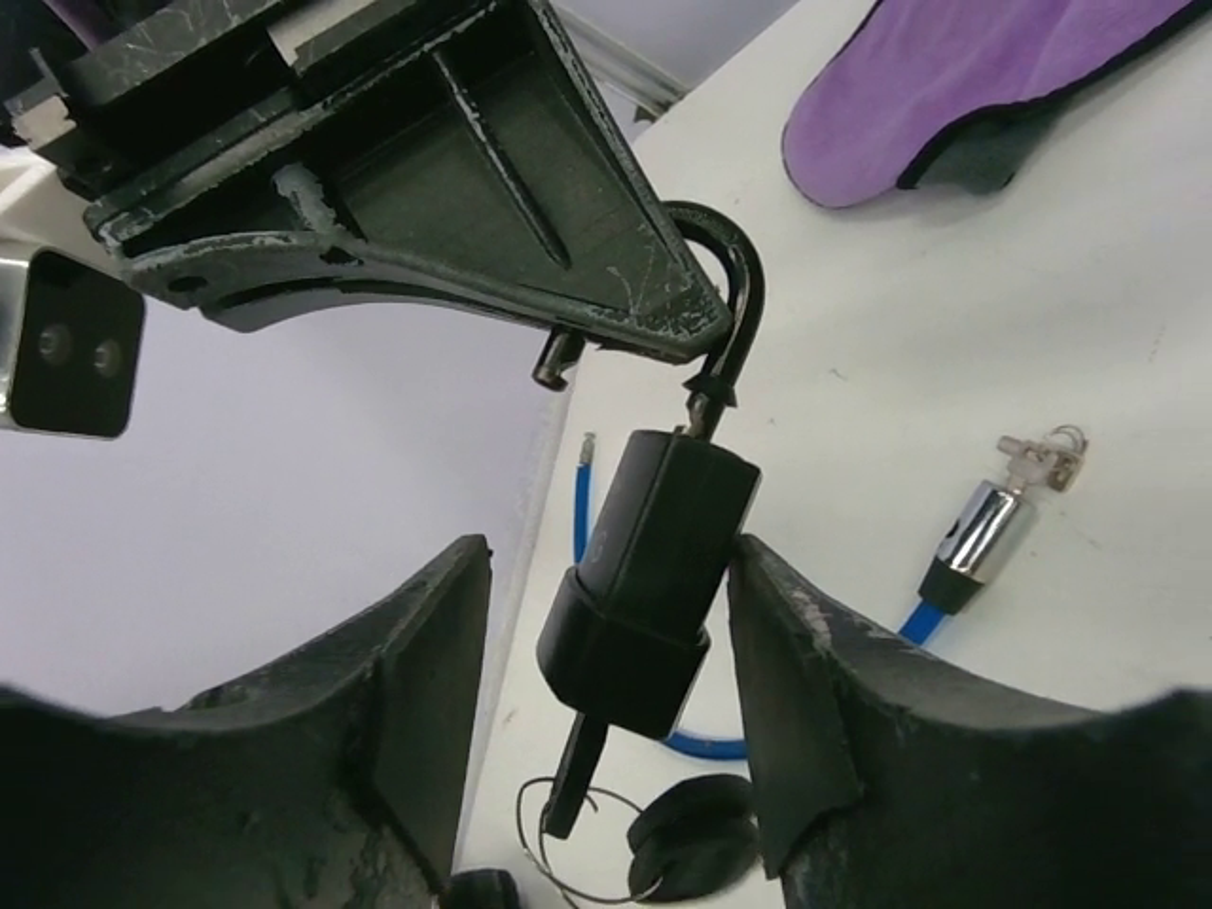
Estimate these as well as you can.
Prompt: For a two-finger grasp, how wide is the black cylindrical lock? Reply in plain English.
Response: Looks like 2.7 centimeters.

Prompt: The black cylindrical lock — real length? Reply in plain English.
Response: Estimated 5.5 centimeters.

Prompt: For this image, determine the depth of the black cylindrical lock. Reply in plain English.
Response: Approximately 13.7 centimeters.

